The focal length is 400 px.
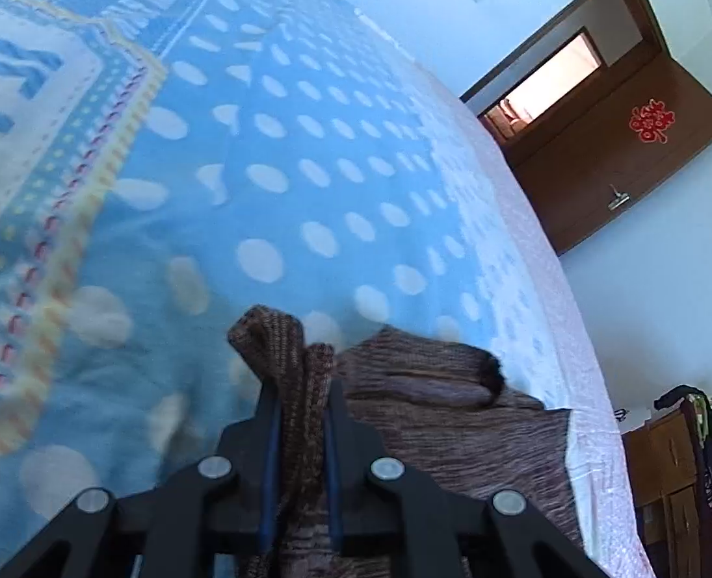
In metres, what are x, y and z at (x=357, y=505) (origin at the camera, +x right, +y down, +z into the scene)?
(0.002, 0.041, 0.068)

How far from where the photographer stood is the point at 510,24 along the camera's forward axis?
70.16 inches

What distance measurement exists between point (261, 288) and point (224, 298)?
27mm

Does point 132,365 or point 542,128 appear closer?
point 132,365

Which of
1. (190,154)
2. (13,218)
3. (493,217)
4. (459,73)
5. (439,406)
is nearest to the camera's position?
(13,218)

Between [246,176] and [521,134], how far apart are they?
3111 mm

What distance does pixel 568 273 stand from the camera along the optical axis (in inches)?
89.70

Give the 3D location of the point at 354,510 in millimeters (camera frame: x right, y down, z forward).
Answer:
(1, 42, 67)

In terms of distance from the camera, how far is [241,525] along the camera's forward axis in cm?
5.9

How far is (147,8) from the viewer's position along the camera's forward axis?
266 millimetres

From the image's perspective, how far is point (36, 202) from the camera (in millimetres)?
132

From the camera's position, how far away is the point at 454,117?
0.912m

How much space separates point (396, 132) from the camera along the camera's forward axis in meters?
0.507

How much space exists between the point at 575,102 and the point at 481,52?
1028 millimetres

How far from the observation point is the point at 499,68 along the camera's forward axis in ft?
6.690

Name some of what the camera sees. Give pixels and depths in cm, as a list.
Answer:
- blue polka-dot bedspread (246, 160): 26.0 cm
- sweater (292, 361): 11.2 cm
- brown door (611, 134): 213.4 cm
- collar (468, 368): 29.8 cm

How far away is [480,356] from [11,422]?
0.307 meters

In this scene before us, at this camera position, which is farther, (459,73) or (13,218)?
(459,73)
